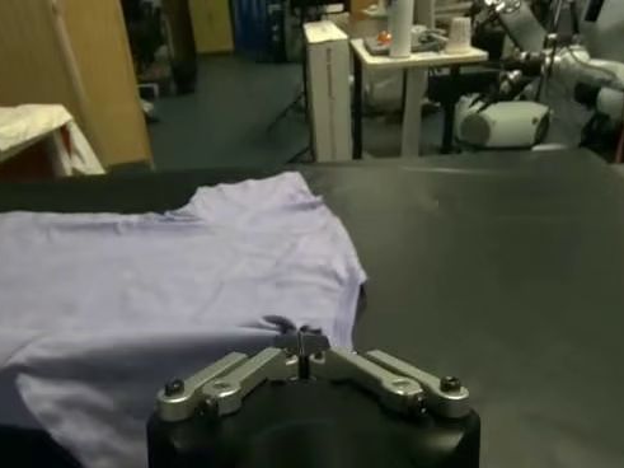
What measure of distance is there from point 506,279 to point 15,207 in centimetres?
60.3

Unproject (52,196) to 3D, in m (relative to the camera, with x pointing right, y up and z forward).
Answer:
(-0.370, 0.054, 0.566)

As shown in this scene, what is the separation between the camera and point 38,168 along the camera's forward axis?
4.076 ft

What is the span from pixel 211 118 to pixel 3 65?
1.792 meters

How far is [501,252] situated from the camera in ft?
1.385

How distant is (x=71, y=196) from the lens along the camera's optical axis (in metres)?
0.564

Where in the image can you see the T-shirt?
(125, 286)

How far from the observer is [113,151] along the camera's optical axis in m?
2.491

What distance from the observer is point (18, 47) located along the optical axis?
187.0cm

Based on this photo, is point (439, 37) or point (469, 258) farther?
point (439, 37)

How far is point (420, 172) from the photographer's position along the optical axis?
58.3cm

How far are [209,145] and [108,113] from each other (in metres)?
0.802

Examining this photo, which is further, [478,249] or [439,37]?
[439,37]

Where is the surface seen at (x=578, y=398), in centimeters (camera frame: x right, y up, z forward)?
(17.2, -10.7, 28.1)

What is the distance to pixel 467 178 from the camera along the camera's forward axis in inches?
22.14

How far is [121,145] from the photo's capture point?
2484 millimetres

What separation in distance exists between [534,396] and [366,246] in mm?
202

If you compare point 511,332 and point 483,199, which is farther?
point 483,199
